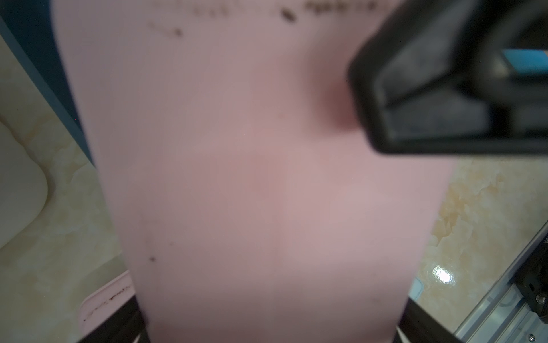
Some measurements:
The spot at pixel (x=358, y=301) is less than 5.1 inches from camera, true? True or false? True
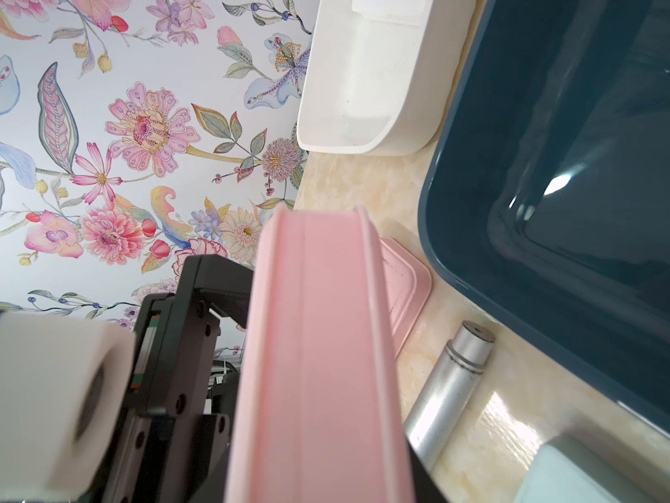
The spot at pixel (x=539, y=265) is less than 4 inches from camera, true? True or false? False
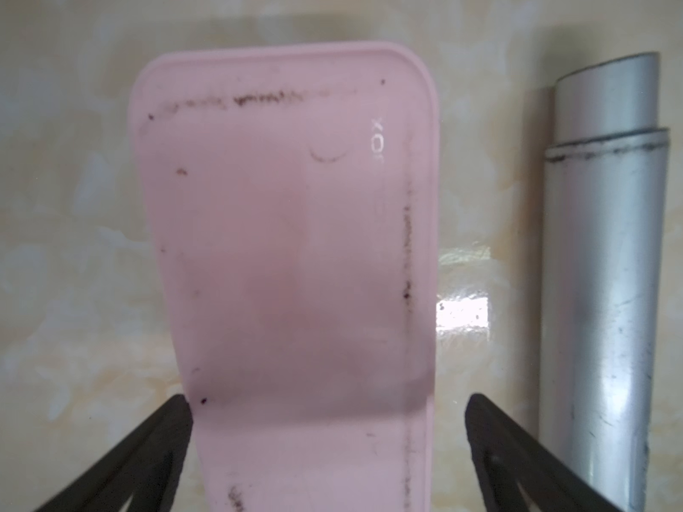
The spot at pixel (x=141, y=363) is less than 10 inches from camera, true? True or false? True
